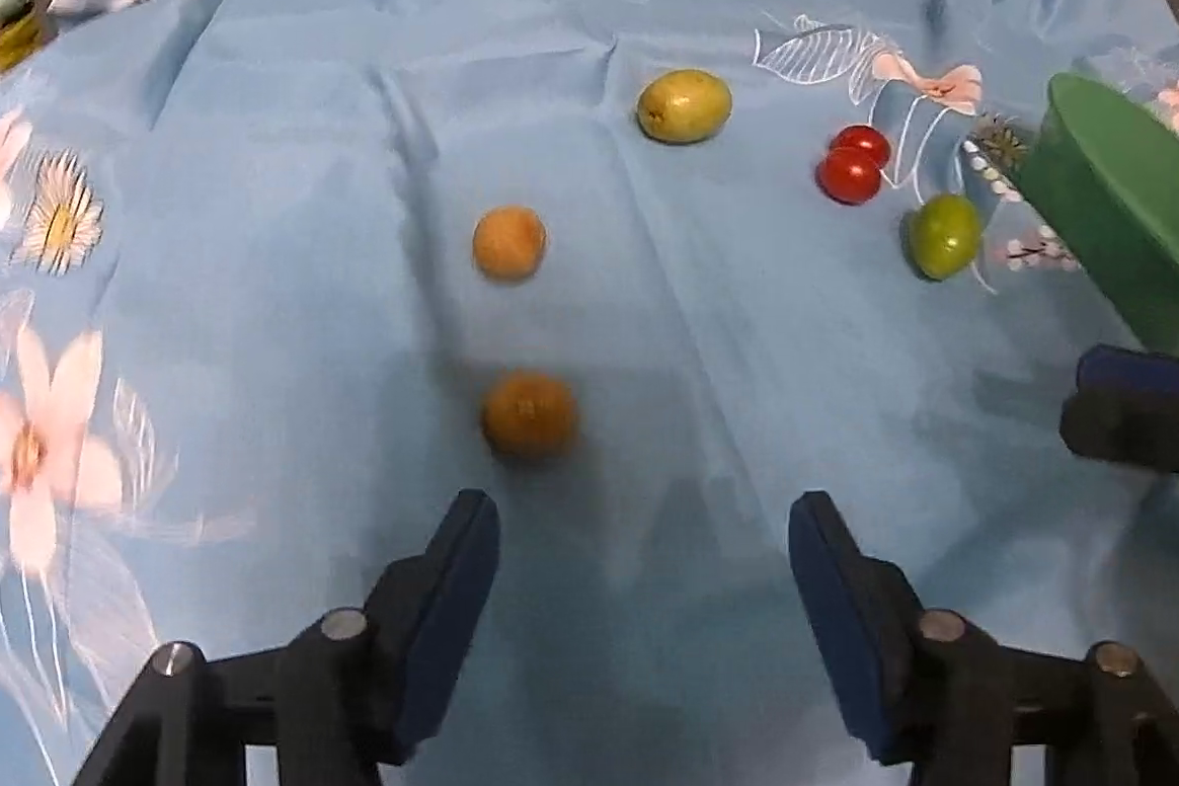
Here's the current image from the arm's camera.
Between the blue cloth located at (x=187, y=336) and the small orange-brown fruit located at (x=508, y=240), how far is it, in centimeters?
Answer:
~12.2 cm.
So which is further, the small orange-brown fruit located at (x=508, y=240) or the green fruit located at (x=689, y=103)?
Answer:
The green fruit.
Tell me if the small orange-brown fruit located at (x=508, y=240) would slide into a 5.5 cm opening without touching the sides. True or false?
Answer:
True.
